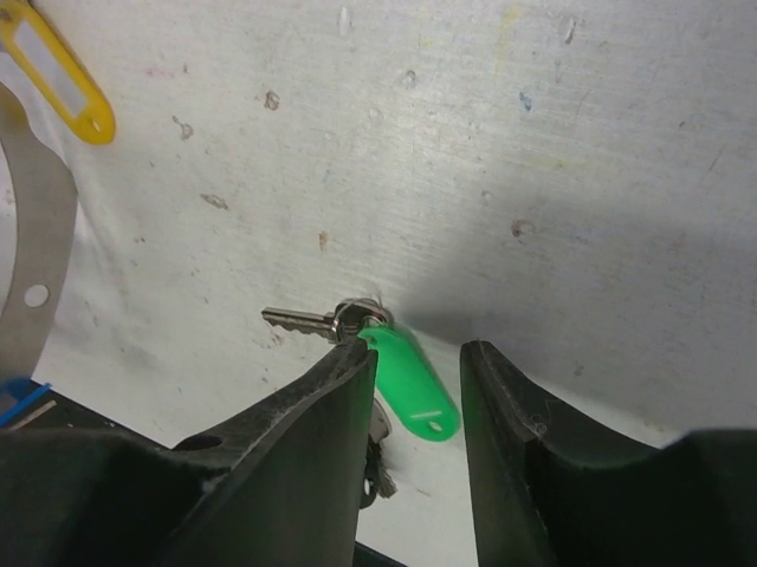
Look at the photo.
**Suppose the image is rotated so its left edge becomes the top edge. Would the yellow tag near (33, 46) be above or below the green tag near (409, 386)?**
above

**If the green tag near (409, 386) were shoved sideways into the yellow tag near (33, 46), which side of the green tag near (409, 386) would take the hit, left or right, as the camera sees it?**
left

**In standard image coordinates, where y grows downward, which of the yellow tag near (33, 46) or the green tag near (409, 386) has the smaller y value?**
the yellow tag

